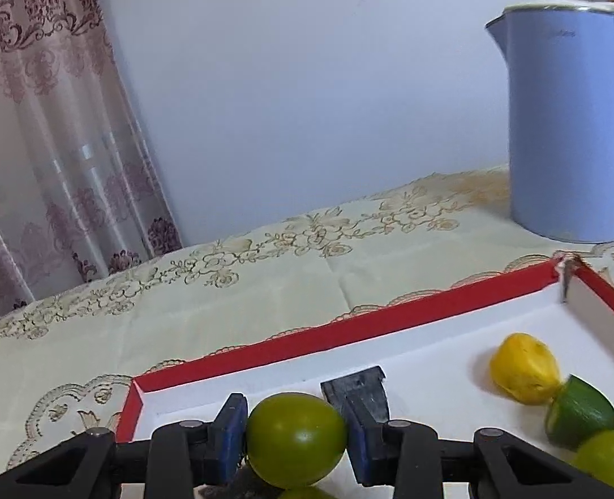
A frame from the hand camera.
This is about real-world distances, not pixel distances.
I want to know how far the spot at pixel (580,179) is from the spot at pixel (197,185). A rough figure will do.

1.08 m

I need to know which is nearer the camera, the spot at pixel (587,231) or the spot at pixel (107,87).

The spot at pixel (587,231)

Say the depth of the spot at pixel (197,185). A rough figure will do.

1.23 m

